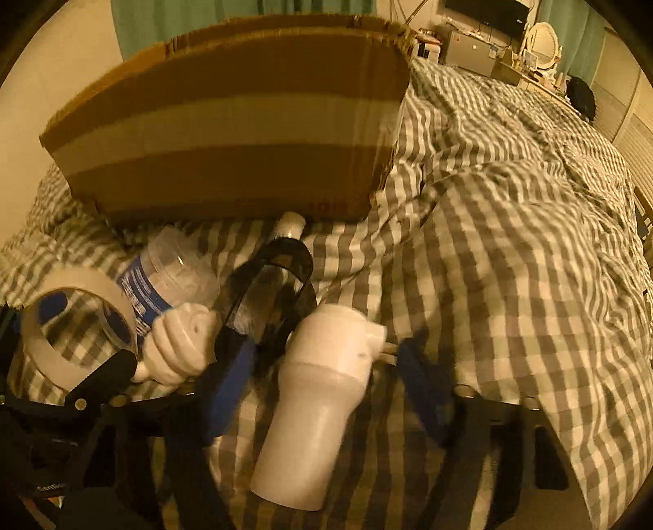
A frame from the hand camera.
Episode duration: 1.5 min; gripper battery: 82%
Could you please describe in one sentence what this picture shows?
A gripper reaches toward a white plastic pipe-like piece on a checked bedspread, with a roll of tape, a spiral light bulb, a clear container and a cardboard box also on the bed.
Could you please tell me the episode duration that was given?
The episode duration given is 1.5 min.
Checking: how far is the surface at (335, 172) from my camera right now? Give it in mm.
Maybe 147 millimeters.
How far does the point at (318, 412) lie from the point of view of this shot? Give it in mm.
94 millimeters, roughly.
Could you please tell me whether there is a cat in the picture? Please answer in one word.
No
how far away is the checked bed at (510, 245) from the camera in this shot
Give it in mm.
Maybe 119 millimeters.
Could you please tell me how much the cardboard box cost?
I'm afraid I can't tell the box's price from a photo.
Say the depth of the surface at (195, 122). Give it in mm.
It's about 105 millimeters away.
